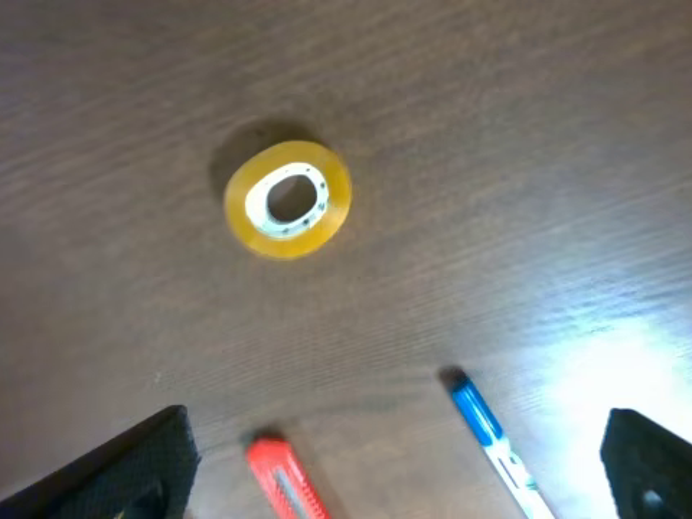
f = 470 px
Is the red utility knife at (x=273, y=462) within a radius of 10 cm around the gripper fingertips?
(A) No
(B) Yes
A
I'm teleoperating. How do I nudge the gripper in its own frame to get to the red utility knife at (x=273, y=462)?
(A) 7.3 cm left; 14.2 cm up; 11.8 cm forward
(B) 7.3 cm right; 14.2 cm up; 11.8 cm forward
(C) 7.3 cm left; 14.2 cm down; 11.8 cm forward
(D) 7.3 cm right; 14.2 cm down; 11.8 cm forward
C
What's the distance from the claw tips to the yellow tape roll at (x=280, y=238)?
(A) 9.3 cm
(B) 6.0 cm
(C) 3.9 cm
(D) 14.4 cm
D
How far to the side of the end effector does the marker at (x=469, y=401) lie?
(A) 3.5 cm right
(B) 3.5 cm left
A
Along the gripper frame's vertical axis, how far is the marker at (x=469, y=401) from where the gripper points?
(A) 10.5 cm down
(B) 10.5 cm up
A
